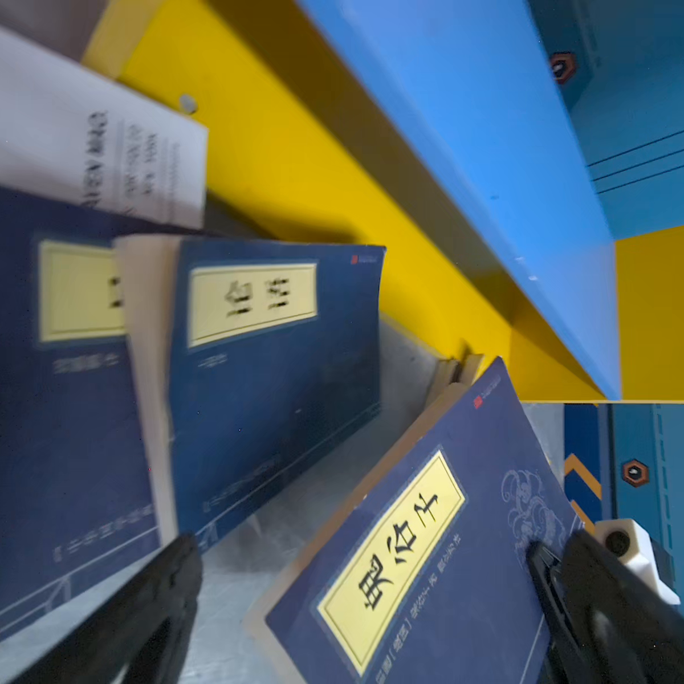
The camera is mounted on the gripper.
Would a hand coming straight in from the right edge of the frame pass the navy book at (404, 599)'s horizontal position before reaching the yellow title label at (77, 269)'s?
Yes.

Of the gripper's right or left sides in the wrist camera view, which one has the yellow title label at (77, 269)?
Left.

